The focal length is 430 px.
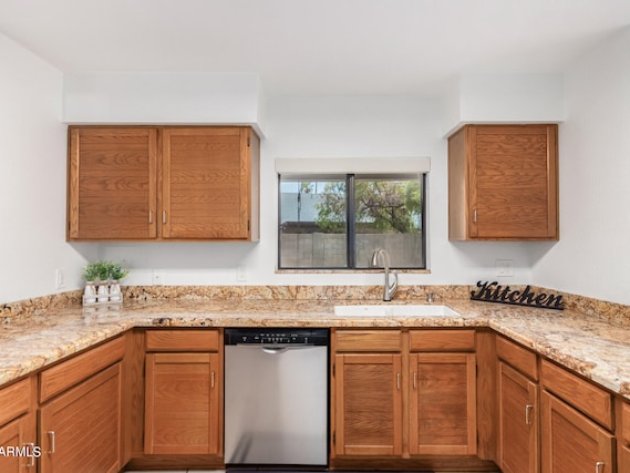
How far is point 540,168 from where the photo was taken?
2748 millimetres

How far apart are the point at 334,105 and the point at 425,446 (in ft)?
7.59

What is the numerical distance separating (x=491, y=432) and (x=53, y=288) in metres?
2.70

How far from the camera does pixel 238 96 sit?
8.86 ft

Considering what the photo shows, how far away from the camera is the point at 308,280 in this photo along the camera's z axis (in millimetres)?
3098

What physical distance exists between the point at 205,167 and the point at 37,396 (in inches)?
62.1

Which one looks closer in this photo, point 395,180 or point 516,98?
point 516,98

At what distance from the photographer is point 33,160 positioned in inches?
95.4

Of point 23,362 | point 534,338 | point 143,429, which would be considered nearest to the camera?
point 23,362

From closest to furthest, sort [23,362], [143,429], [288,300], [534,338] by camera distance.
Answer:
[23,362] < [534,338] < [143,429] < [288,300]

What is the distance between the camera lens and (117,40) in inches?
88.9

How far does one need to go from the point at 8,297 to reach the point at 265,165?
1744 mm

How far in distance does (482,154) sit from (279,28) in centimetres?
150

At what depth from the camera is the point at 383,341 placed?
2.39m

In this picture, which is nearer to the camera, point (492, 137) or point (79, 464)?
point (79, 464)

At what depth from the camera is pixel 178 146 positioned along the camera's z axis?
9.04 ft

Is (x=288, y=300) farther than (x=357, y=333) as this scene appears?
Yes

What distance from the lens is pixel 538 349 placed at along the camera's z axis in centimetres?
179

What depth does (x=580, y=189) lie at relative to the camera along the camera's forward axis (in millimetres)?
2488

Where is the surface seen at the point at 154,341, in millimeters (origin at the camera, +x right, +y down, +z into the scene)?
(-896, 587, 2379)

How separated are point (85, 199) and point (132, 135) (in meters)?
0.51

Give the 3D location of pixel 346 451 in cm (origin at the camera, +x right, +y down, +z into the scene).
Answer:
(17, 120, 237)

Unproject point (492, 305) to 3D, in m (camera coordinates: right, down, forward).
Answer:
(1.17, 0.45, 2.79)
